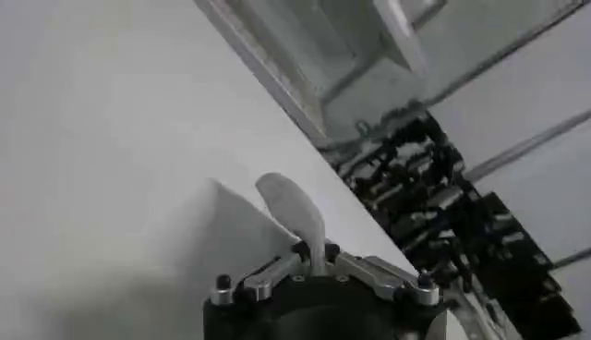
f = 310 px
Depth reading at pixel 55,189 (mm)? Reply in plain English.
153 millimeters.
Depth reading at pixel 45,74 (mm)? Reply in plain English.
184 millimeters.
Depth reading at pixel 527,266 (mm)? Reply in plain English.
1544 millimeters.
